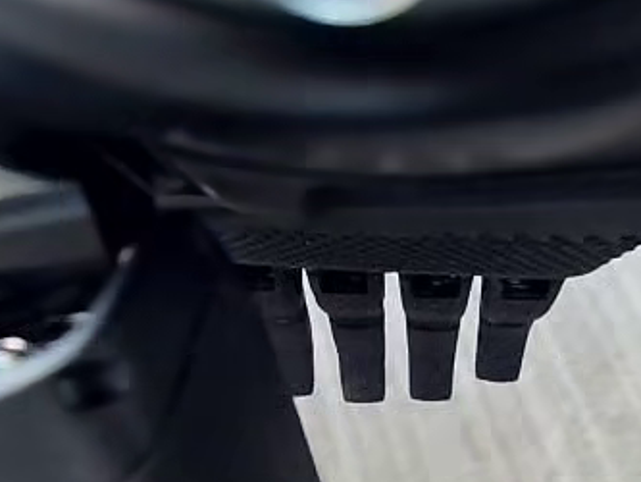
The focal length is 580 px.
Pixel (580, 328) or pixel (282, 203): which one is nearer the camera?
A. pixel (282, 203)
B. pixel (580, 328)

A

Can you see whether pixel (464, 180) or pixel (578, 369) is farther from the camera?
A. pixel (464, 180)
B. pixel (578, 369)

B

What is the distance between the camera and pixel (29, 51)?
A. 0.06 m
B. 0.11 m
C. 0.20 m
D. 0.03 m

A

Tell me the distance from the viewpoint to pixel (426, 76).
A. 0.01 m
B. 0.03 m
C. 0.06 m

C

